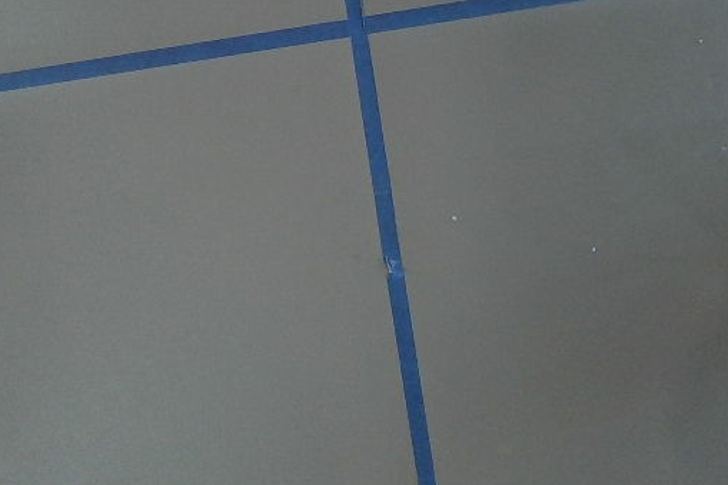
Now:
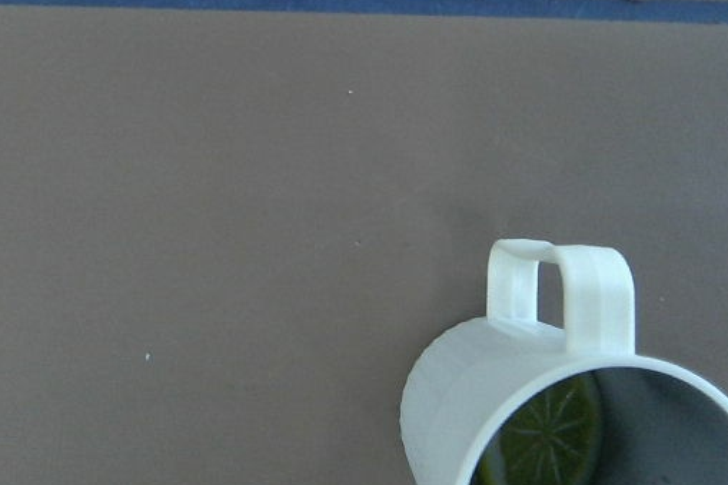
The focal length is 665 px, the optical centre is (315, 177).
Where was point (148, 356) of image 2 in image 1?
[594, 249]
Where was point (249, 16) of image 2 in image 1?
out of view
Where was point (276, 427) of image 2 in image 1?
[689, 281]
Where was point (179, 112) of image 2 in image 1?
[582, 76]
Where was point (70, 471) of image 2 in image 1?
[556, 333]
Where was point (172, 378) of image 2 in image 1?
[612, 260]
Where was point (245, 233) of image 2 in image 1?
[644, 154]
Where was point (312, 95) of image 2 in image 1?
[674, 47]
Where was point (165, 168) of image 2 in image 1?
[580, 118]
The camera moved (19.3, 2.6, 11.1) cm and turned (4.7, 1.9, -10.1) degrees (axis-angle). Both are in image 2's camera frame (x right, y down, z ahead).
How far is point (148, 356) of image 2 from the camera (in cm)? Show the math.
Same point in image 1: (594, 249)
Lens distortion: small
With the camera's turn undone = (594, 249) rotated by (-4.7, -1.9, 10.1) degrees = (551, 350)
Parallax in x = 551 − 148 = 403 px
Pixels from centre = 551 − 315 = 236 px
Depth = (focal length × move right − pixels from centre × move ahead) / parallax = (665 × 19.3 − 236 × 11.1) / 403 = (12834.5 − 2619.6) / 403 = 10214.9 / 403 = 25.3 cm
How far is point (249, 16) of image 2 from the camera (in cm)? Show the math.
Same point in image 1: out of view, so can't triangulate
Depth ≈ 26.5 cm
